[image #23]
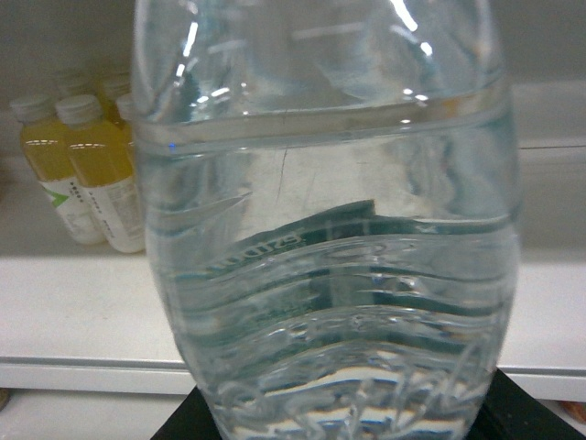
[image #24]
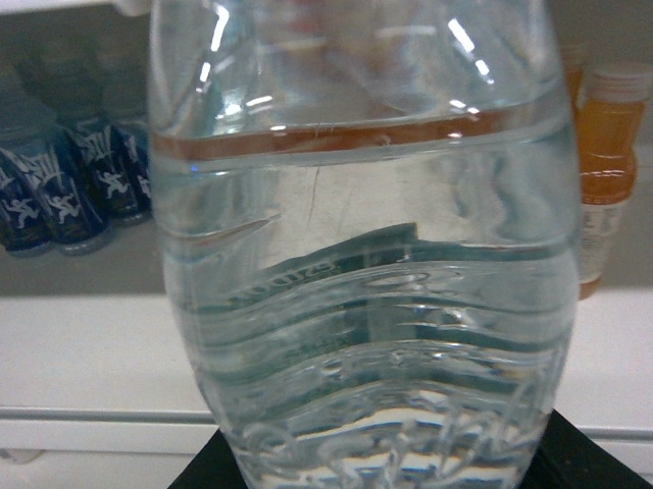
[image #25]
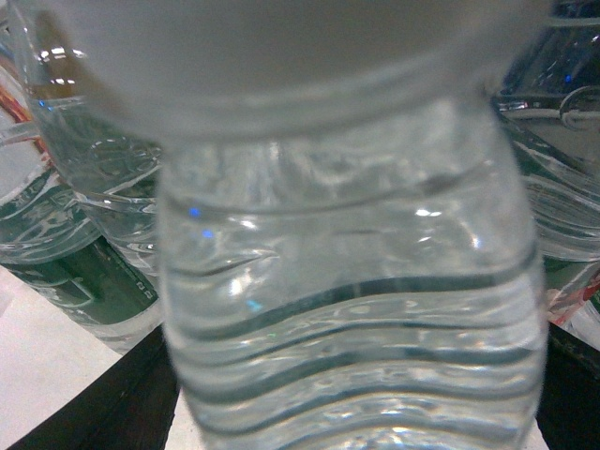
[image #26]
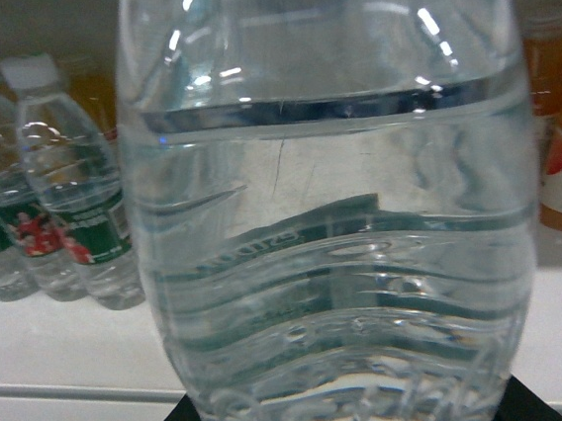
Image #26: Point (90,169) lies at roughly 30.8 cm from the camera.
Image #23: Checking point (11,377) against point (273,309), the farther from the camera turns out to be point (11,377).
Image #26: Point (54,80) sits 29.0 cm from the camera.
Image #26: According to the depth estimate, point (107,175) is 31.8 cm from the camera.
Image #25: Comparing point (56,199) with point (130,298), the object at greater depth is point (130,298).
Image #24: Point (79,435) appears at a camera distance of 32.6 cm.
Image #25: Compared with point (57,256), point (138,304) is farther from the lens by 3.5 cm.
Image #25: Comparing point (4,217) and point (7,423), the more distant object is point (7,423).
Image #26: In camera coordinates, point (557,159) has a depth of 37.6 cm.
